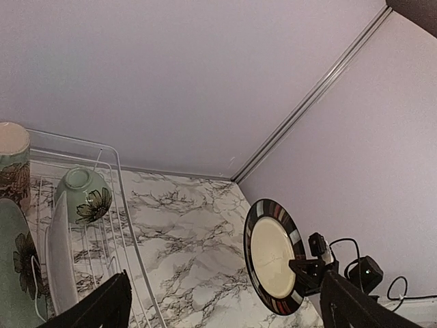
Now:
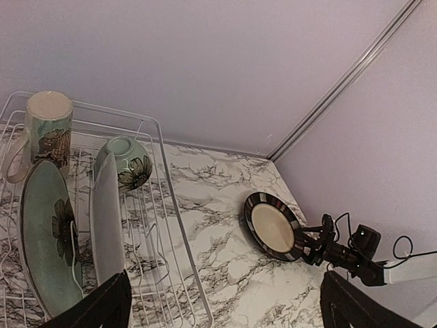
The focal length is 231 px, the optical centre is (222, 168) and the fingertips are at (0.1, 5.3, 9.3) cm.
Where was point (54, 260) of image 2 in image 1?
[18, 294]
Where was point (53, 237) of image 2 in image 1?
[15, 272]
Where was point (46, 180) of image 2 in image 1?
[5, 217]
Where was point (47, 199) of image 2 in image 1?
[8, 235]
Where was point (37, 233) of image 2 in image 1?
[0, 268]
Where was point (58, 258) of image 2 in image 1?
[21, 292]
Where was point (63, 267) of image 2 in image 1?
[27, 301]
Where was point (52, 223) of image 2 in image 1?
[14, 258]
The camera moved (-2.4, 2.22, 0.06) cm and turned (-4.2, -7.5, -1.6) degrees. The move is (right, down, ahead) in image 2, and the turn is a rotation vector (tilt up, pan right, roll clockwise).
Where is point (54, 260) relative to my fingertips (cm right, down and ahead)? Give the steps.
In image 1: (18, 294)
Lens distortion: too large to triangulate
Estimated depth: about 21.5 cm
Right of the camera: about -20.5 cm
Down from the camera: about 11.2 cm
Offset = (right, down, depth) - fingertips = (-20.5, 11.2, 21.5) - (0.1, 5.3, 9.3) = (-20.6, 5.9, 12.2) cm
Would closing now pinch that exact spot? no
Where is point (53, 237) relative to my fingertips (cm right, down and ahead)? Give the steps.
In image 1: (15, 272)
Lens distortion: too large to triangulate
Estimated depth: about 23.3 cm
Right of the camera: about -21.8 cm
Down from the camera: about 8.8 cm
Offset = (right, down, depth) - fingertips = (-21.8, 8.8, 23.3) - (0.1, 5.3, 9.3) = (-21.9, 3.5, 14.0) cm
Would closing now pinch that exact spot? no
